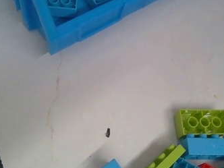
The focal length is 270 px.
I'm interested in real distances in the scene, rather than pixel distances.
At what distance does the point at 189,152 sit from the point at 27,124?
18.5 cm

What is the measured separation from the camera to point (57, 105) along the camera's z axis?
32.8 cm

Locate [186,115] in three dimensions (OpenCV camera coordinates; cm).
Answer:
(9.4, 3.9, 33.4)

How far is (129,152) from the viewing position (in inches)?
12.47

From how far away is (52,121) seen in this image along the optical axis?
0.32 meters

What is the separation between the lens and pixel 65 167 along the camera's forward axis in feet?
0.98

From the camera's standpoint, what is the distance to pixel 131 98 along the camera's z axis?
0.35 meters

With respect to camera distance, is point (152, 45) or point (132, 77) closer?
point (132, 77)

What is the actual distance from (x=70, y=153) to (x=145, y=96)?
0.12m

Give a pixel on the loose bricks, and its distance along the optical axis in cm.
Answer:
(207, 145), 30.1 cm

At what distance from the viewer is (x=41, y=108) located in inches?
12.73

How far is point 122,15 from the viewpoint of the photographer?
362 mm

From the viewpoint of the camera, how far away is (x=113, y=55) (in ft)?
1.21

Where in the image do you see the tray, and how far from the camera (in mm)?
[105,23], 357 mm

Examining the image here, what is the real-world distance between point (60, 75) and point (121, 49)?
0.309ft

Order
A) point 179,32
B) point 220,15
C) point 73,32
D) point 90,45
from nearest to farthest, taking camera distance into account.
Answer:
point 73,32 → point 90,45 → point 179,32 → point 220,15

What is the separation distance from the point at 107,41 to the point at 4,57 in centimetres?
13.8

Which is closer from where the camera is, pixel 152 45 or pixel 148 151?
pixel 148 151

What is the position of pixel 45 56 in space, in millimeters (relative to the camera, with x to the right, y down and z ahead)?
(-87, -37, 353)
